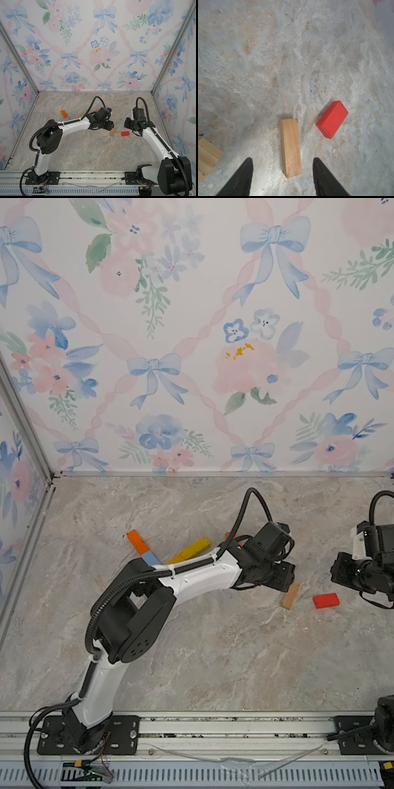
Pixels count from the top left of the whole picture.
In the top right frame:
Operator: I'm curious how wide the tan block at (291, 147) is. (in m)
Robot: approx. 0.027 meters
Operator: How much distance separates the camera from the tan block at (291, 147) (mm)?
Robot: approx. 160 millimeters
